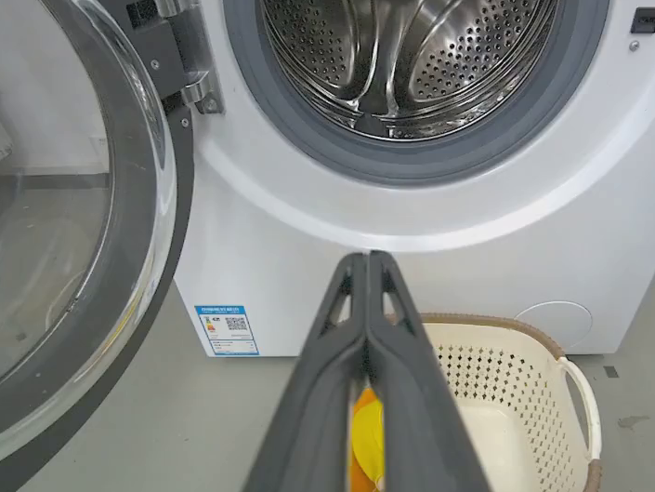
### Depth reading at the spot at (417, 250), in inches?
Approx. 21 in

### Depth reading at the spot at (232, 207), in inches?
Approx. 21 in

### Depth reading at the spot at (497, 149), in inches?
Approx. 18 in

### Depth reading at the spot at (201, 260), in inches?
Approx. 23 in

### Depth reading at the spot at (392, 46), in inches?
Approx. 28 in

### Depth reading at the spot at (625, 402), in inches?
Approx. 23 in

### Under 6.9 in from the camera, the spot at (625, 170)? (Y/N)
N

### What's the as-the-crow-flies distance from the spot at (232, 207) to the spot at (392, 46), in inches?
Approx. 16 in

